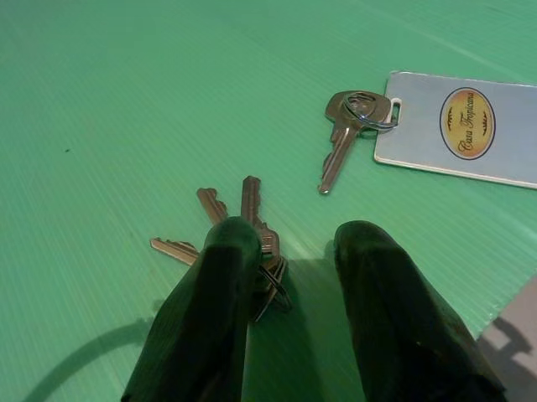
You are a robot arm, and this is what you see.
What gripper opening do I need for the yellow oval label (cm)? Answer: 2.2 cm.
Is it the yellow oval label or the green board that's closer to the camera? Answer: The yellow oval label.
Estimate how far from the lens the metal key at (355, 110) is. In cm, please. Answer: 15.3 cm.
